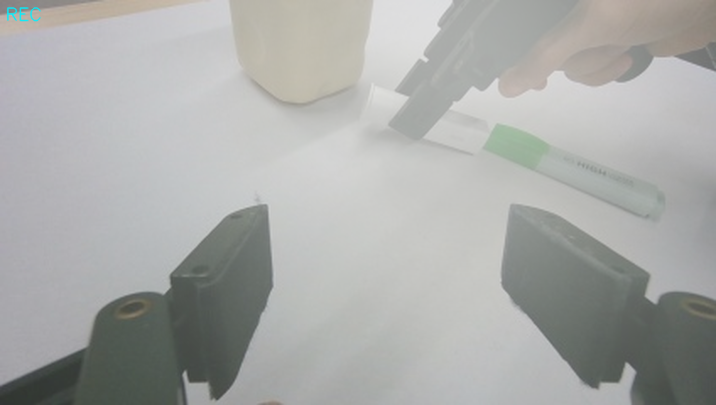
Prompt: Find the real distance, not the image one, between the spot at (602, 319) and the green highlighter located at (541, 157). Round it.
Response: 8 inches

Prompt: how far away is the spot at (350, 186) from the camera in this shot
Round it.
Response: 9 inches

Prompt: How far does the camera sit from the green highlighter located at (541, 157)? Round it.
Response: 10 inches

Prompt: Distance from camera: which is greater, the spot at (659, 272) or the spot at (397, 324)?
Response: the spot at (659, 272)

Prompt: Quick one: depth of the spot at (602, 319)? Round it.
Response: 3 inches

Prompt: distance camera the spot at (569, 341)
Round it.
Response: 3 inches

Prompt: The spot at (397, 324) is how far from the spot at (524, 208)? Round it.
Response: 4 inches

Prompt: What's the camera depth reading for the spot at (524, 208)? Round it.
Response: 4 inches

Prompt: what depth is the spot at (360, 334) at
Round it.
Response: 7 inches

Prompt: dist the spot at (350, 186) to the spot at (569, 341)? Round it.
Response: 7 inches

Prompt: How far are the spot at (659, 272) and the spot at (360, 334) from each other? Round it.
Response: 7 inches

